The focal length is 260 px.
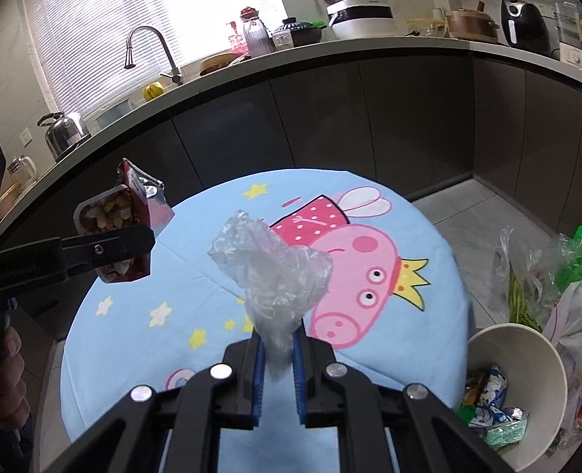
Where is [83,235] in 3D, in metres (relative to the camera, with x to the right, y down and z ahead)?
(-0.116, -0.003, 0.113)

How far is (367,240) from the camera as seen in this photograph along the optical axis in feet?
0.942

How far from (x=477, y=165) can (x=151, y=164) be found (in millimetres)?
1567

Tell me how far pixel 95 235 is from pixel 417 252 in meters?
0.276

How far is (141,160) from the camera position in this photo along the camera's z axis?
76.2 cm

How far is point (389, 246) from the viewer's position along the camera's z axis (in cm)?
27.2

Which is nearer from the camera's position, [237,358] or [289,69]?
[237,358]

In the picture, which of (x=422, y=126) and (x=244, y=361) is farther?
(x=422, y=126)

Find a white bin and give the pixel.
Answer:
[551, 397]

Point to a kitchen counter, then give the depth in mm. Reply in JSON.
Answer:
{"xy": [321, 57], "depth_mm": 736}

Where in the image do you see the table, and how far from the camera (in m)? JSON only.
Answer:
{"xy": [385, 337], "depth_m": 0.196}

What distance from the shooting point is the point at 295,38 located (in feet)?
2.860

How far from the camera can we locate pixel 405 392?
0.063 m

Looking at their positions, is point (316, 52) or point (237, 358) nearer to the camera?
point (237, 358)

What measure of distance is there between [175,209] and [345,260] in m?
0.377

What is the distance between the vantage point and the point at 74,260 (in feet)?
0.298

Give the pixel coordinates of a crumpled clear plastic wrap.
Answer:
(274,273)

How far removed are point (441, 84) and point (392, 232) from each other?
1.060 meters

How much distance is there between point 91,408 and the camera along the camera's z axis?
7.30 inches

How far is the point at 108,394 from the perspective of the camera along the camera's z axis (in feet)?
0.660

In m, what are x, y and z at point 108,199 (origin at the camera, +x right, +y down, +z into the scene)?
(-0.107, -0.024, 0.127)
